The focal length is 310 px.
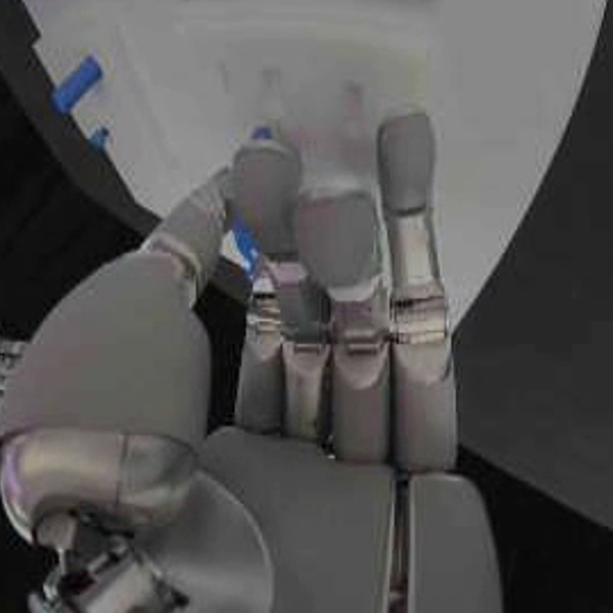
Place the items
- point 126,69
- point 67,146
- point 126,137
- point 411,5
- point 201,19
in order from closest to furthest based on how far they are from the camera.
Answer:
point 411,5 → point 201,19 → point 126,69 → point 126,137 → point 67,146

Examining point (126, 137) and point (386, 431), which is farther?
point (126, 137)

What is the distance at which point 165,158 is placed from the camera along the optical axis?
21.3 cm

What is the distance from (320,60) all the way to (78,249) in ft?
3.686

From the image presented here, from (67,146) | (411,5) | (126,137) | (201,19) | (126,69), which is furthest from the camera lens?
(67,146)

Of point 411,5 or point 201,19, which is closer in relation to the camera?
point 411,5

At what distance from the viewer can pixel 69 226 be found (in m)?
0.921

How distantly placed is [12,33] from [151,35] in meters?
0.313

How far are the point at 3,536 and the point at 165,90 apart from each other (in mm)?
1069

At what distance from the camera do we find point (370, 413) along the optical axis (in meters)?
0.087

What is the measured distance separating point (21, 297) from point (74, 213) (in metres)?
0.344

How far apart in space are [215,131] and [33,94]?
17.25 inches

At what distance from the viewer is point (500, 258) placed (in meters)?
0.140

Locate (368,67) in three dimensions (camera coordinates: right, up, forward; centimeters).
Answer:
(2.5, 6.6, 9.6)

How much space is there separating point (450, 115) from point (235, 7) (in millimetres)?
93

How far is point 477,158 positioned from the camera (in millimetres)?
107

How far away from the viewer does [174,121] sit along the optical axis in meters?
0.180

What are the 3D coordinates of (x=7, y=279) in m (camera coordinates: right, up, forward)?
(-1.177, 0.047, 0.837)

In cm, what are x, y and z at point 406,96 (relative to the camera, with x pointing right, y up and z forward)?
(3.9, 5.8, 10.0)

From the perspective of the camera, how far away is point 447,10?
0.242ft

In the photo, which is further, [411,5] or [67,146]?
[67,146]

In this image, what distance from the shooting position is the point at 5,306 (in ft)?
2.574

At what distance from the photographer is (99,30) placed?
0.436 ft
